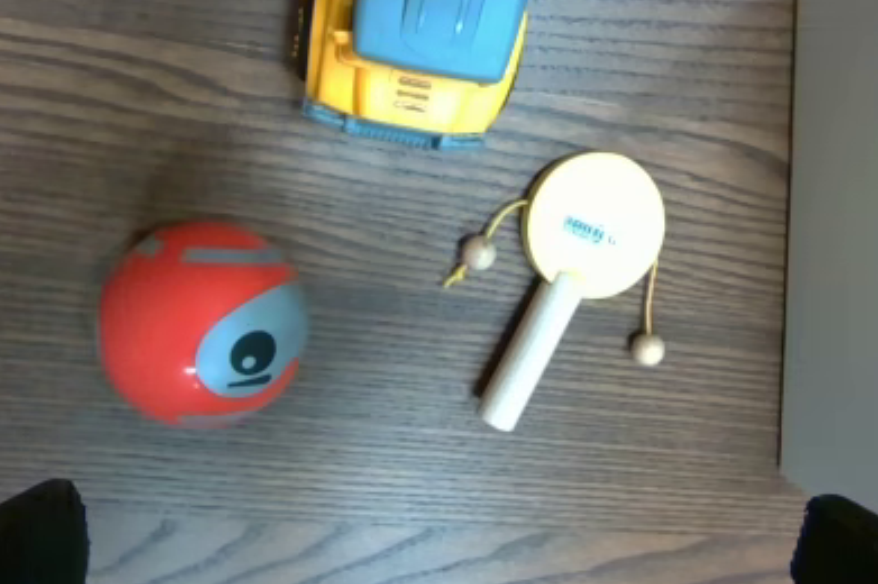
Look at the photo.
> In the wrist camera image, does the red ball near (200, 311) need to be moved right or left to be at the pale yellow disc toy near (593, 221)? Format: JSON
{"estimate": "right"}
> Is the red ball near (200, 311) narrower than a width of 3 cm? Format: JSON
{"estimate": false}
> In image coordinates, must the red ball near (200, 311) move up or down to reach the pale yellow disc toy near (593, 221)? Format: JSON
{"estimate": "up"}
